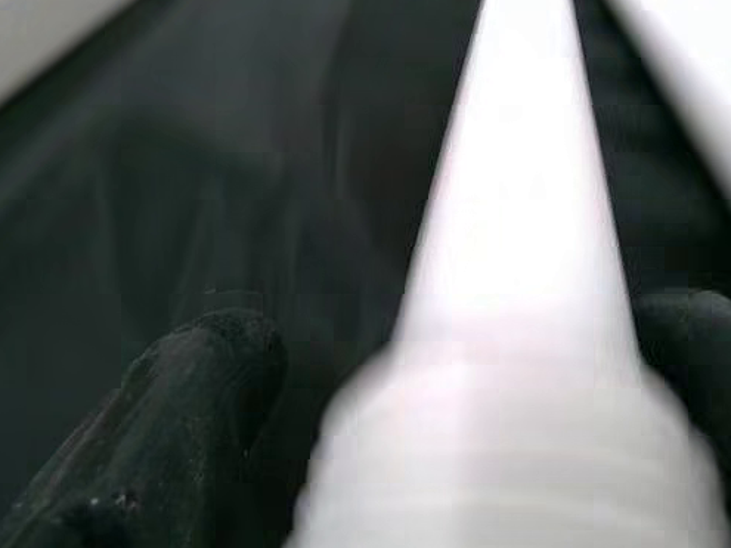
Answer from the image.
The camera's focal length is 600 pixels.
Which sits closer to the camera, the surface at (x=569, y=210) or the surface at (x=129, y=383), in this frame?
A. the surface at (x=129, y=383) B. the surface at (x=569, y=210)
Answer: A.
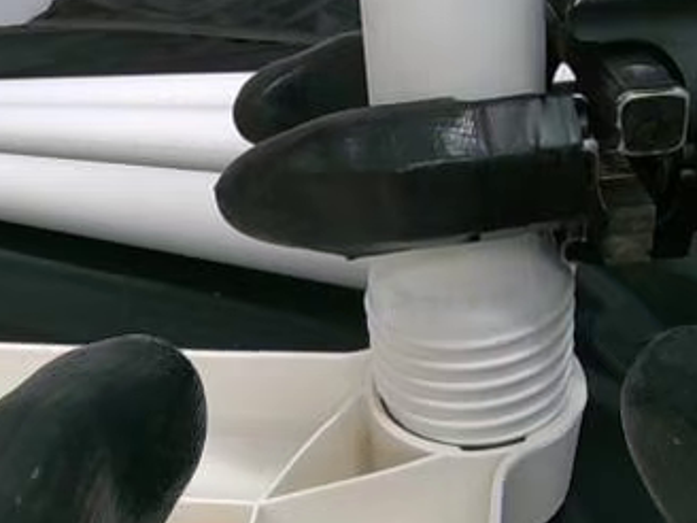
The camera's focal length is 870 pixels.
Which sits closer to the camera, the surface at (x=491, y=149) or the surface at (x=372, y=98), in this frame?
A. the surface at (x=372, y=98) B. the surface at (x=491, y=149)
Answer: B.
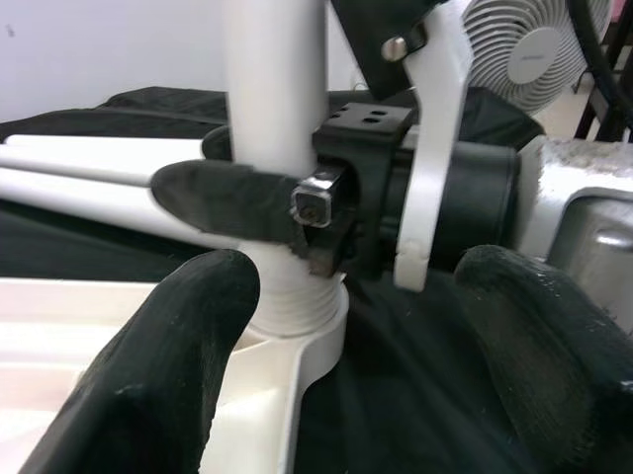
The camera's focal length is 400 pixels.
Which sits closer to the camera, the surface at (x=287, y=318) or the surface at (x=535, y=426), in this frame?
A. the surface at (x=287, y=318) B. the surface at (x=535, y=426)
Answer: B.
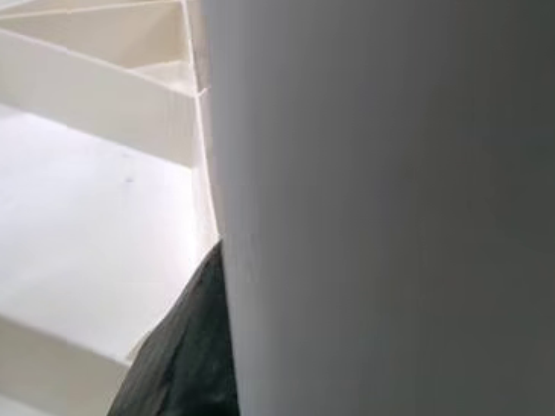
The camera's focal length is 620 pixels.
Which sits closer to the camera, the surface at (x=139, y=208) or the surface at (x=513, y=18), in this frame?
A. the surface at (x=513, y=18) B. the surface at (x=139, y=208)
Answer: A.
